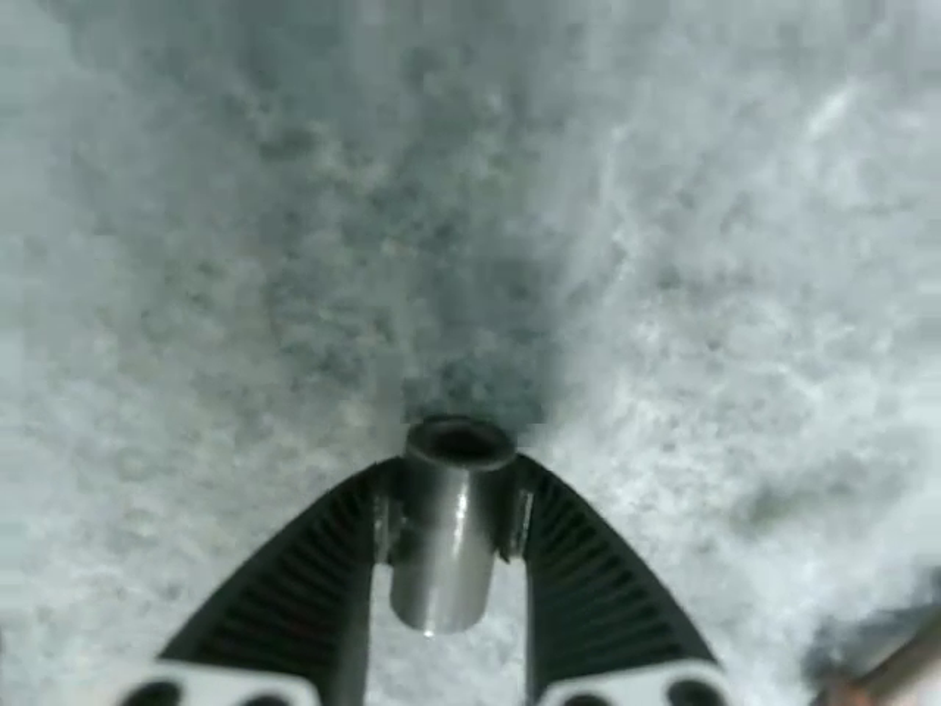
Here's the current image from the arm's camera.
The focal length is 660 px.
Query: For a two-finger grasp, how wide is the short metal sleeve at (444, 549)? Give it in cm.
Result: 1.7 centimetres
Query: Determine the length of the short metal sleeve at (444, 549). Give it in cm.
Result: 3.8 centimetres
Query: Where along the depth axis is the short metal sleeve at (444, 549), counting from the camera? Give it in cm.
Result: 11.1 centimetres
